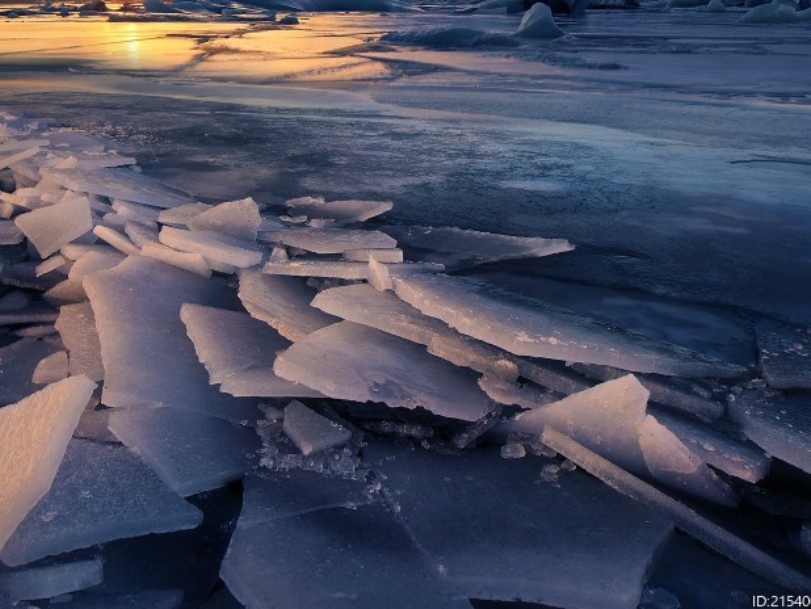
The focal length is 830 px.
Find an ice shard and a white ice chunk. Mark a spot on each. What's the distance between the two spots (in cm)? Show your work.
Ice shard: at (382, 372), depth ≈ 177.3 cm
White ice chunk: at (549, 330), depth ≈ 193.5 cm
Gap in the image plane ≈ 39.5 cm
Depth gap = 193.5 − 177.3 = 16.2 cm
Distance = √(gap in the image plane² + depth gap²) = √(39.5² + 16.2²) = 42.7 cm
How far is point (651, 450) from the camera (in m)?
1.581
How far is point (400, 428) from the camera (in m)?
1.719
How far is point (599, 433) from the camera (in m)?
1.624
